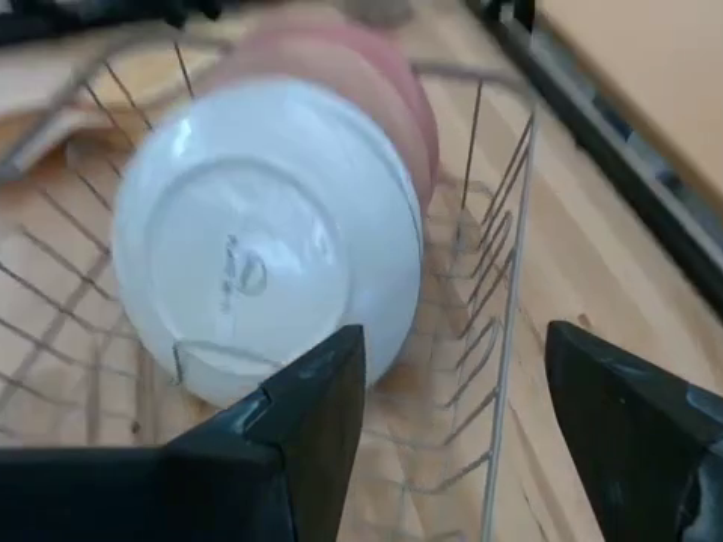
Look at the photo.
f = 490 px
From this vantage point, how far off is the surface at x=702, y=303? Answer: That's 14.6 in.
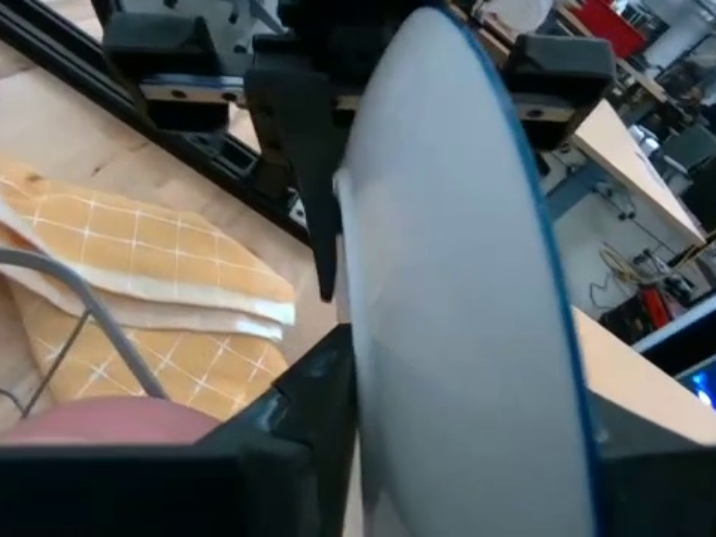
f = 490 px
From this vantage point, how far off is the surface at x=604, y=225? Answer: That's 163.6 in.
